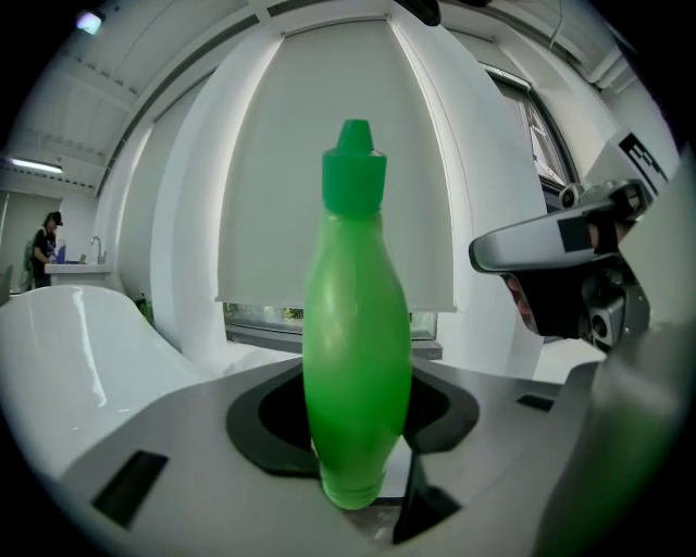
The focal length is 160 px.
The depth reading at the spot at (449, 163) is 14 inches.
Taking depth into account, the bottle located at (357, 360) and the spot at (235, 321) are 34 inches apart.
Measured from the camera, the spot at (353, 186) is 3 inches away.
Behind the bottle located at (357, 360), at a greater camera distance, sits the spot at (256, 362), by 12 inches.
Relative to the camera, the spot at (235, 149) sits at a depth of 19 inches.
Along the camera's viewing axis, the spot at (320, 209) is 17 inches out.
